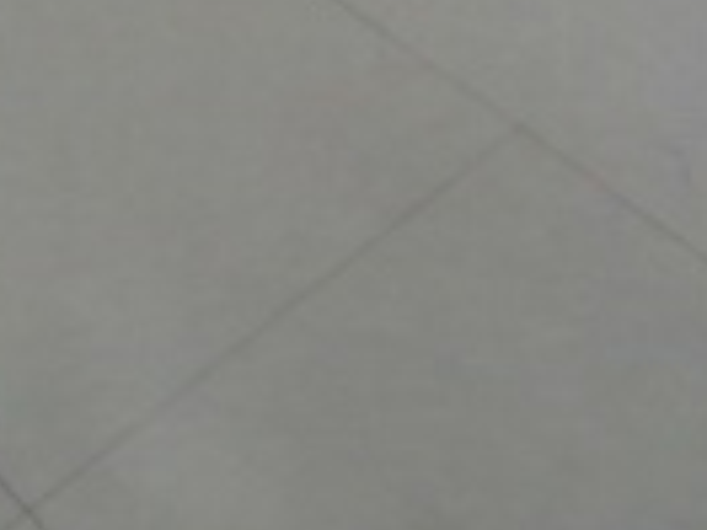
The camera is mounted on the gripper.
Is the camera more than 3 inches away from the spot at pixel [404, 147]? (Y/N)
Y
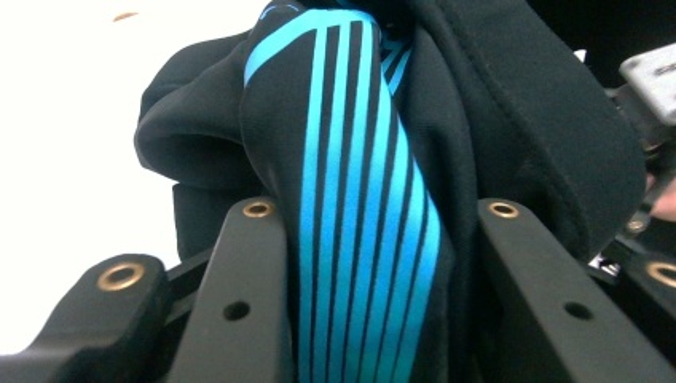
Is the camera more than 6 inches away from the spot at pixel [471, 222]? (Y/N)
N
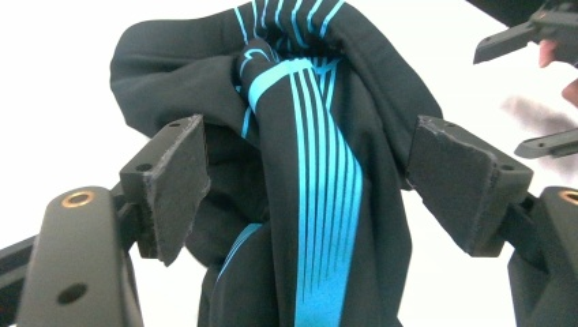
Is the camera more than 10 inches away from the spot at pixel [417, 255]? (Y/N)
N
